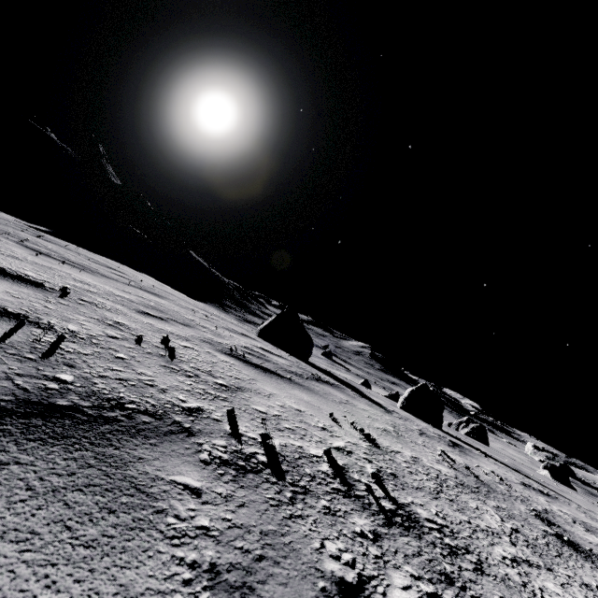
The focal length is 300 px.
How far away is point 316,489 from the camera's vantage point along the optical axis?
1.21 m

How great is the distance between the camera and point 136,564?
61cm

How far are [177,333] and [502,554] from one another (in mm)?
2943

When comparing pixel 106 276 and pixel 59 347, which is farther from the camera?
pixel 106 276

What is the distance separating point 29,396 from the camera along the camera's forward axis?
3.24 feet

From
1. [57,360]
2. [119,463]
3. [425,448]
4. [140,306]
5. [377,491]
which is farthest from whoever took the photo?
[140,306]

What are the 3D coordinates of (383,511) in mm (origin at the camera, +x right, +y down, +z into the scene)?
(359, 903, 1271)

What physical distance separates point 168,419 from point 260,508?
541 millimetres

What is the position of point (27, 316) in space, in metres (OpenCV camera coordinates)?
(-1.53, 0.10, 1.68)

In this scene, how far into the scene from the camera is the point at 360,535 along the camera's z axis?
40.6 inches

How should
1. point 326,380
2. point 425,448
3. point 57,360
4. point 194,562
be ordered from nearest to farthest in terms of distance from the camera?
1. point 194,562
2. point 57,360
3. point 425,448
4. point 326,380

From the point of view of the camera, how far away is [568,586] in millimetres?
1339

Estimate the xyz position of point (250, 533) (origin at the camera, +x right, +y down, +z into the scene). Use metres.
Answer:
(-0.13, 0.65, 0.83)

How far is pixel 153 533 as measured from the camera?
693 mm

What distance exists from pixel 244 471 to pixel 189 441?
0.24 meters

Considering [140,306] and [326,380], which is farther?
[326,380]

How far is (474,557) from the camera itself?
1.23m

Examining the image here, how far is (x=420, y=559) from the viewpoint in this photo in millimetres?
1050

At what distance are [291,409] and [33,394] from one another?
1505 mm

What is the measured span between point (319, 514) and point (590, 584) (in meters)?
1.56

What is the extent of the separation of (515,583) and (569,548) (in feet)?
4.09

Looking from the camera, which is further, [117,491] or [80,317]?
[80,317]

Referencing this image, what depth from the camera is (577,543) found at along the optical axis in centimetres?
214
